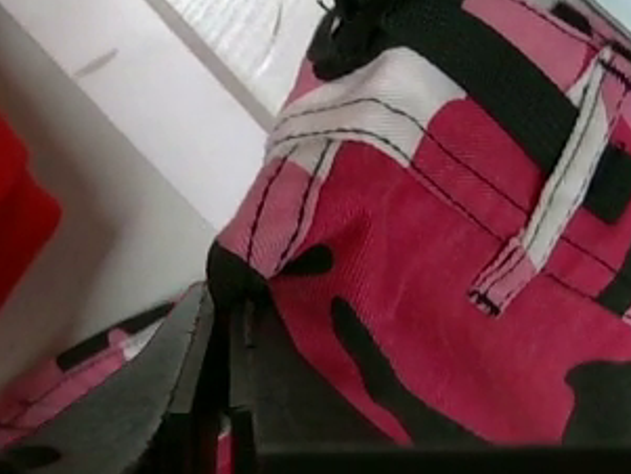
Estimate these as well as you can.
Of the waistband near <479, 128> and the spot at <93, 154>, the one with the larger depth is the spot at <93, 154>.
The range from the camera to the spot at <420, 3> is 0.207 m.
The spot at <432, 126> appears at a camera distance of 0.202 m.
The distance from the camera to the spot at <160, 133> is 0.215 m.
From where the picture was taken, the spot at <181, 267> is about 0.248 m away.
